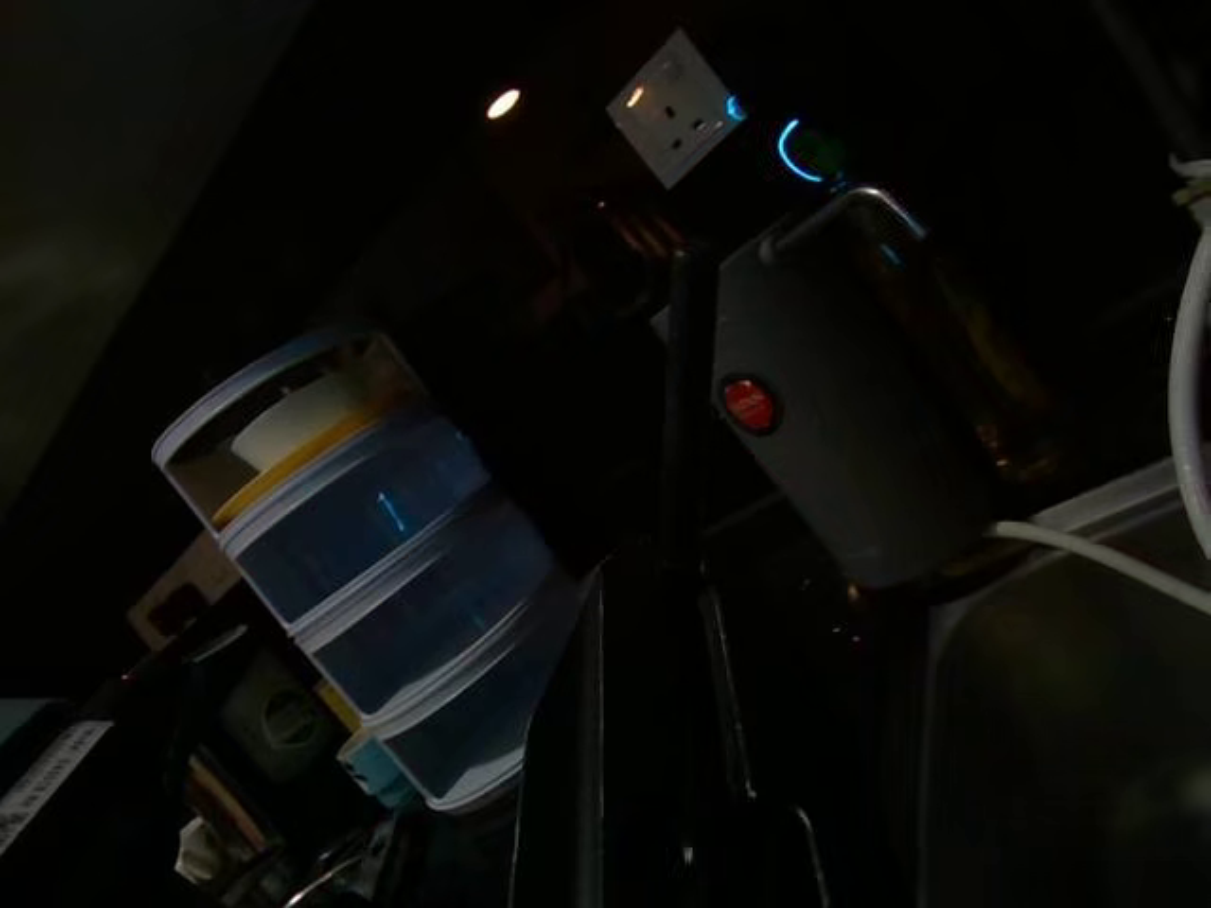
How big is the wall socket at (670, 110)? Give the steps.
Physical span ≈ 7.9 cm
Edge pixels: (632, 143), (715, 74)
Apparent span = √((715 - 632)² + (143 - 74)²) = 108 px
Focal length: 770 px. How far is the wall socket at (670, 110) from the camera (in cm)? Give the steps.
Depth = focal length × physical span / apparent span = 770 × 7.9 / 108 = 56.3 cm
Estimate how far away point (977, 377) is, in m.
0.490
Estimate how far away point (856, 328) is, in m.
0.470
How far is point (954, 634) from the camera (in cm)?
47.4
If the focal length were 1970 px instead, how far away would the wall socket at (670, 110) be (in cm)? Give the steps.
Depth = focal length × physical span / apparent span = 1970 × 7.9 / 108 = 144.1 cm
